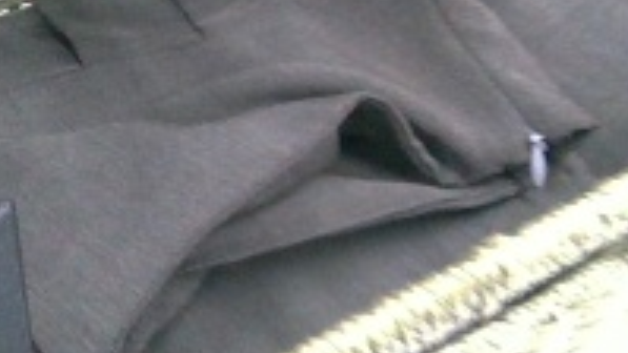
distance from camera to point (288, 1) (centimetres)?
28.2 centimetres
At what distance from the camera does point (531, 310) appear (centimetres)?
17.6 centimetres
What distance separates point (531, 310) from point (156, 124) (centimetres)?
14.4 centimetres
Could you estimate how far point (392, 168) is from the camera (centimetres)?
23.2 centimetres
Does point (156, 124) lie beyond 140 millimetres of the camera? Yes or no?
yes
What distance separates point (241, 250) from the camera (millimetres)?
215 millimetres
